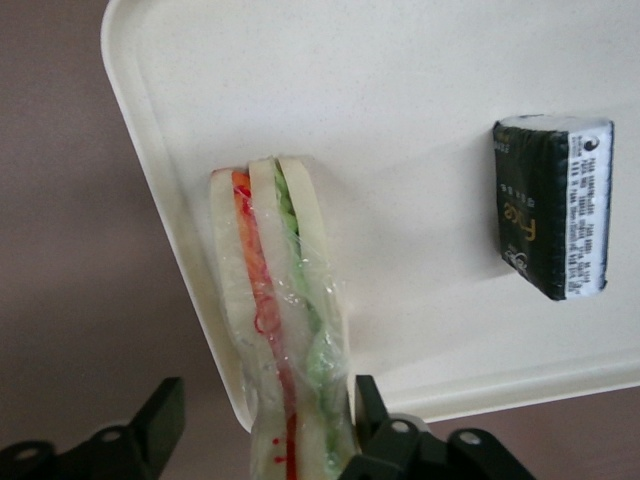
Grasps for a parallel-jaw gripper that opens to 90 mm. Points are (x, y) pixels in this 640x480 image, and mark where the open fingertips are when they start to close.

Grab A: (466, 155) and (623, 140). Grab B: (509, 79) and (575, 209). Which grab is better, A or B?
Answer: A

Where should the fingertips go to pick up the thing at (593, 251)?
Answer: [[503, 281], [591, 108]]

